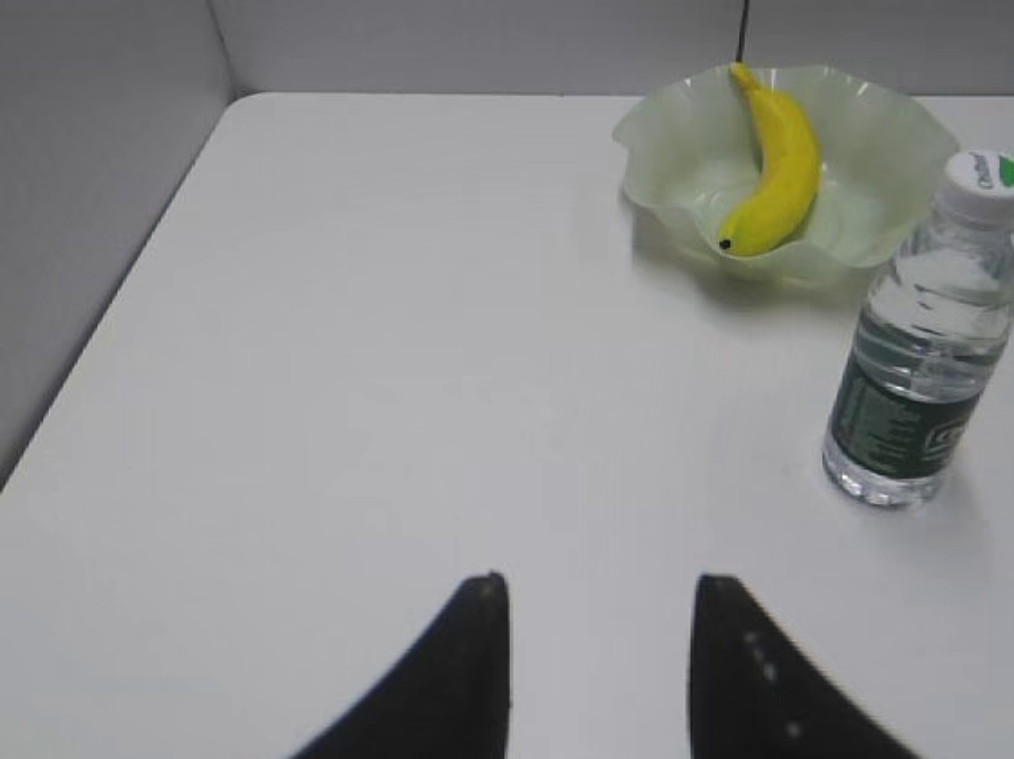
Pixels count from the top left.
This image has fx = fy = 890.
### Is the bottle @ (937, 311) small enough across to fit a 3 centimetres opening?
No

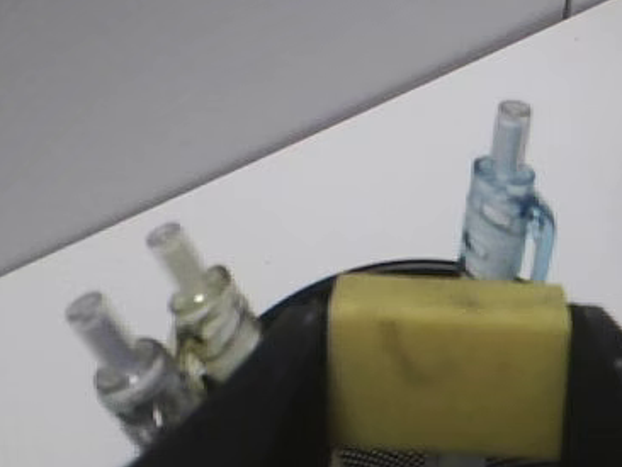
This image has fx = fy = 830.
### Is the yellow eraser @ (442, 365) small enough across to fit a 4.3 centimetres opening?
Yes

